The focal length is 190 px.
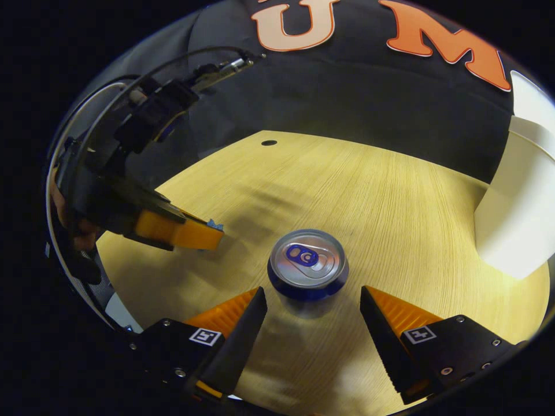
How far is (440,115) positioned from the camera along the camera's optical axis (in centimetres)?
28.3

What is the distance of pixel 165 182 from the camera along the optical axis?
489 mm

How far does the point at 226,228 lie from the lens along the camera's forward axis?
0.300 m

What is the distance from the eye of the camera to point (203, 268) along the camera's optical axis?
240 mm

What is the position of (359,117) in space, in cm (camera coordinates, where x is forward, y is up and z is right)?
(45.1, 31.1, 22.8)

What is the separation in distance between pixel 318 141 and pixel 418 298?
54.7 centimetres

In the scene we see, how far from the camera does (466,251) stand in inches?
7.06

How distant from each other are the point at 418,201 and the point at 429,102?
12.48 inches

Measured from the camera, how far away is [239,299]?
126 millimetres

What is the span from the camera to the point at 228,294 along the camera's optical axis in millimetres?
205

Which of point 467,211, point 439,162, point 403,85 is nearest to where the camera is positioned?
point 467,211

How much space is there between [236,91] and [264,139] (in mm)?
272

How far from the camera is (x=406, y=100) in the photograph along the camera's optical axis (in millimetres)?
321

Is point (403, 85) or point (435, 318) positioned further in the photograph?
point (403, 85)

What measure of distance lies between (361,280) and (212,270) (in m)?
0.199

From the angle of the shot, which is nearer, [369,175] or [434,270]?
[434,270]

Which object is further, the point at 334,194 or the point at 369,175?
the point at 369,175

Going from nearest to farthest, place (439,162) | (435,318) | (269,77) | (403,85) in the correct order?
(435,318)
(403,85)
(439,162)
(269,77)

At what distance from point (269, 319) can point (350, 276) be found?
11.4cm

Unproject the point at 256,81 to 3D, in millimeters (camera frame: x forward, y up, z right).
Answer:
(513, 505, -101)

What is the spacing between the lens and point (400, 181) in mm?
353

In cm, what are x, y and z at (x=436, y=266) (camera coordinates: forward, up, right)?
(18.0, -9.6, 22.2)

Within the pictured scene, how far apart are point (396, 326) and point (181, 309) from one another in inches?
9.66
